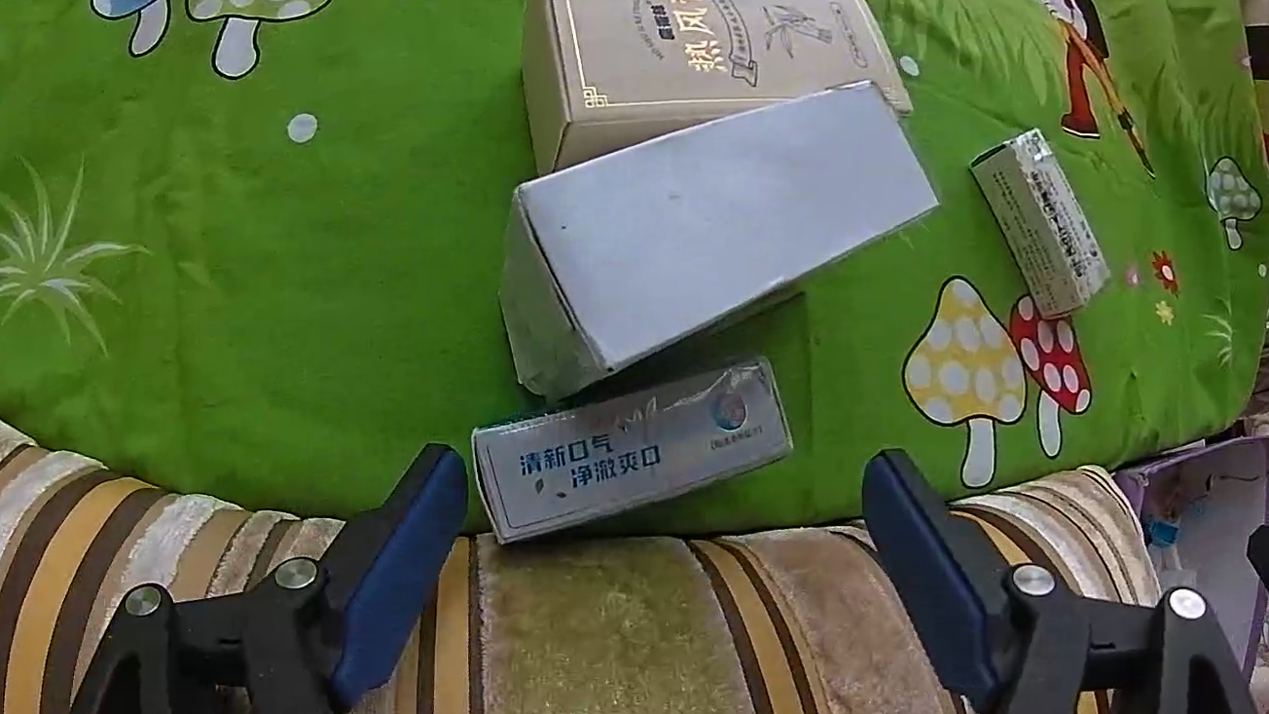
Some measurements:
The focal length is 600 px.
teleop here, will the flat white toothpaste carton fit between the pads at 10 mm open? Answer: no
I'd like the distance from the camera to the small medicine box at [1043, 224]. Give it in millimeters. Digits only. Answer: 201
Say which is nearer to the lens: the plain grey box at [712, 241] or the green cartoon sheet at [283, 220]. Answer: plain grey box
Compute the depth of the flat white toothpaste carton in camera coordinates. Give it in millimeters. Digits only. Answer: 123
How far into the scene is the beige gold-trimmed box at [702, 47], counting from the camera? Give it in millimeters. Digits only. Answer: 134
